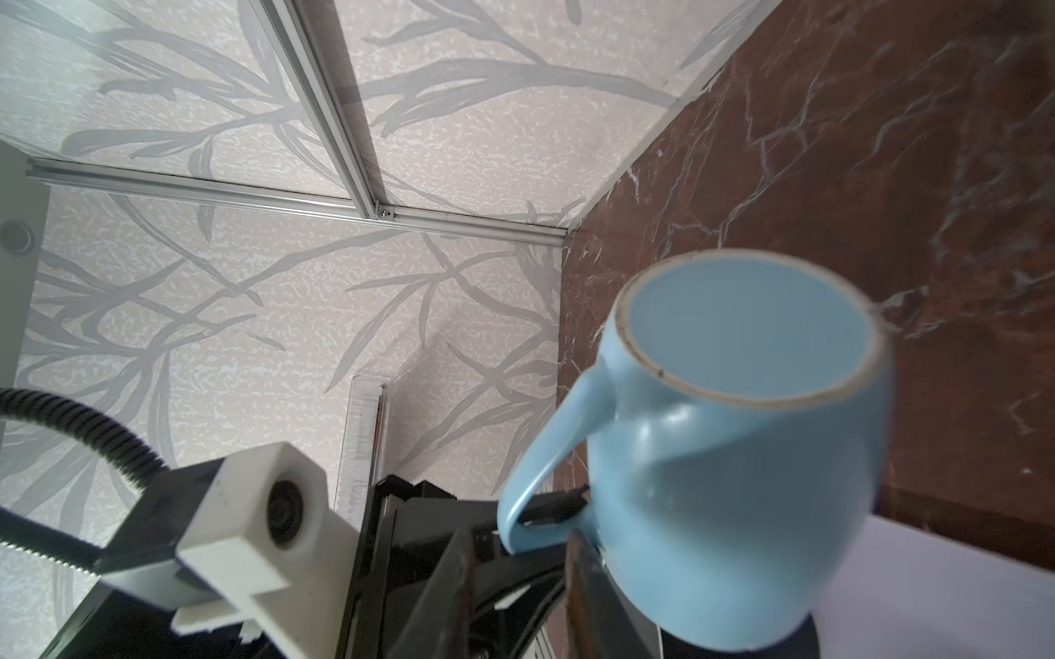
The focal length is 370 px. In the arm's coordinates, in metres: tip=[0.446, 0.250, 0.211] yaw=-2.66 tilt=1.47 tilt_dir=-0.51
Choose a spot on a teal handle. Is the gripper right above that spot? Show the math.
Teal handle: pixel (584, 413)
Spot straight below the gripper: (668, 545)
Gap right in the image ≈ 0.014 m, after correcting for the viewing angle (in raw pixels, the point is left of the landing spot)
Gap up in the image ≈ 0.029 m
Image right, in the arm's axes = (cos(yaw), sin(yaw)) = (cos(-2.66), sin(-2.66)) = (-0.886, -0.463)
Image up, in the arm's axes = (-sin(yaw), cos(yaw)) = (0.463, -0.886)
Move = gap right × image right + gap up × image up = 0.014 × (-0.886, -0.463) + 0.029 × (0.463, -0.886) = (0.001, -0.032) m
Goal = tip + move = (0.446, 0.250) + (0.001, -0.032) = (0.447, 0.218) m
Distance to move = √(0.001² + (-0.032)²) = 0.032 m
Lined up (within 0.02 m)? 0.032 ≥ 0.02, so no
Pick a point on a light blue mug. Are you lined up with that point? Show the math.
Light blue mug: pixel (731, 403)
Spot straight below the gripper: (668, 545)
Gap right in the image ≈ 0.042 m
Gap up in the image ≈ 0.023 m
Image right, in the arm's axes = (cos(yaw), sin(yaw)) = (cos(-2.66), sin(-2.66)) = (-0.886, -0.463)
Image up, in the arm's axes = (-sin(yaw), cos(yaw)) = (0.463, -0.886)
Move = gap right × image right + gap up × image up = 0.042 × (-0.886, -0.463) + 0.023 × (0.463, -0.886) = (-0.027, -0.040) m
Goal = tip + move = (0.446, 0.250) + (-0.027, -0.040) = (0.419, 0.210) m
Distance to move = √((-0.027)² + (-0.040)²) = 0.048 m
Lined up (within 0.02 m)? 0.048 ≥ 0.02, so no
